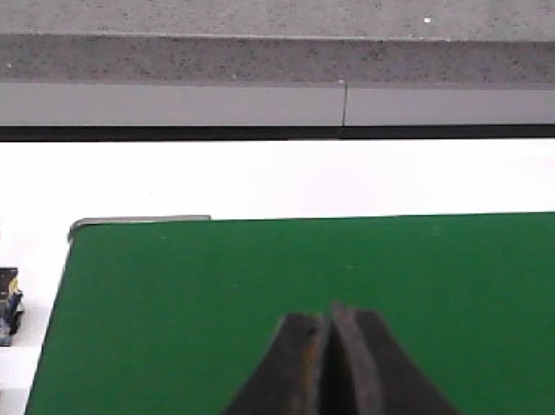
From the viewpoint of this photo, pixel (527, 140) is 24 in away.
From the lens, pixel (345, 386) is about 4 in away.
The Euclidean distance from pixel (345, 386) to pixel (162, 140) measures 21 in.
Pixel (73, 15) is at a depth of 22 in.
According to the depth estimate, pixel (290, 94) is 23 in from the camera.
